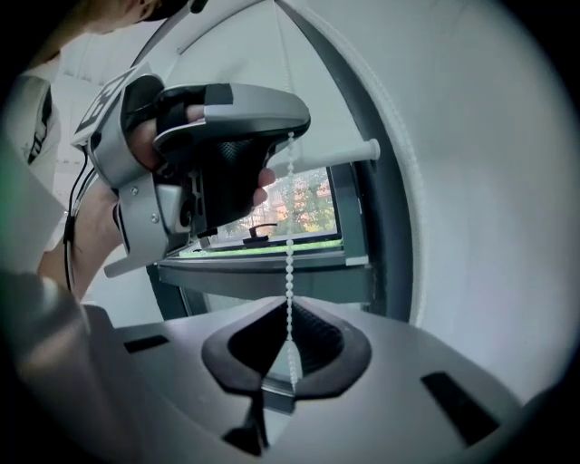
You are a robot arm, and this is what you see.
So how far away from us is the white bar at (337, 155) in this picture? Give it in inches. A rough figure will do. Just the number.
6
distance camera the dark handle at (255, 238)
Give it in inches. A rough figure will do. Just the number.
20
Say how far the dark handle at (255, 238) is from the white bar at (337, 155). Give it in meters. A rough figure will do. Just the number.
0.43
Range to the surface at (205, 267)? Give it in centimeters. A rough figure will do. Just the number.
29
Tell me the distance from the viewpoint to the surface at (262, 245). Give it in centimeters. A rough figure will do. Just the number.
51
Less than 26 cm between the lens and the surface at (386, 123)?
yes
